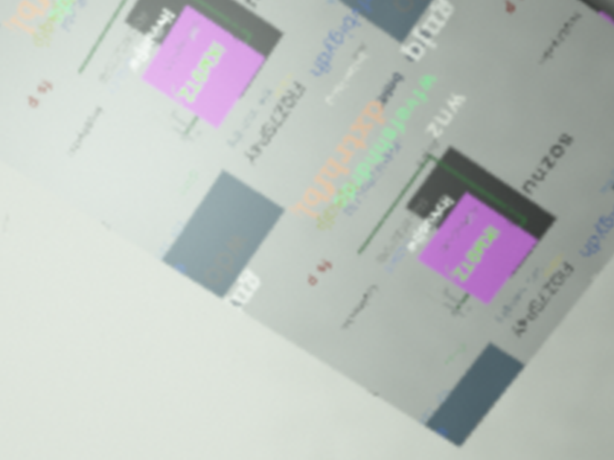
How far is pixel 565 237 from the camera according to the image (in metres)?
0.354

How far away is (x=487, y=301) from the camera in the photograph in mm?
359

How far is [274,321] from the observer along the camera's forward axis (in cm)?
36.0

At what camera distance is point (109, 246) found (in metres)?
0.367

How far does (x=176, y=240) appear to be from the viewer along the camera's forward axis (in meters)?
0.352

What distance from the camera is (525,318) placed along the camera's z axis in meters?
0.361

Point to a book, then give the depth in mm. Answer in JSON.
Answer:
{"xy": [321, 85], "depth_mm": 340}

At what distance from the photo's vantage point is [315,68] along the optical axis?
33.8 centimetres

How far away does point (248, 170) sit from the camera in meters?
0.346
